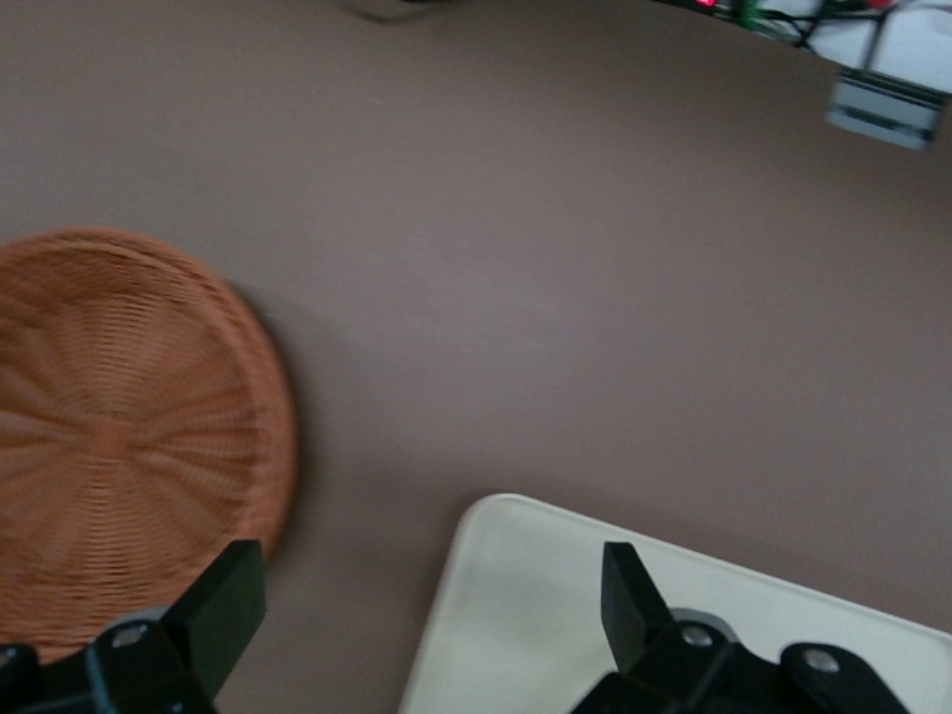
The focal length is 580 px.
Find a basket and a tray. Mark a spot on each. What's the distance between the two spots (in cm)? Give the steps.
Basket: pixel (119, 433), depth ≈ 42.0 cm
Tray: pixel (522, 625), depth ≈ 41.6 cm
Difference across the image ≈ 32.6 cm
Depth difference = 42.0 - 41.6 = 0.4 cm
Total distance = √(difference across the image² + depth difference²) = √(32.6² + 0.4²) = 32.6 cm
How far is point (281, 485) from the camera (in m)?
0.37
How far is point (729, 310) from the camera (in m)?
0.42
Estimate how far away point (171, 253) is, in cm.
38.1
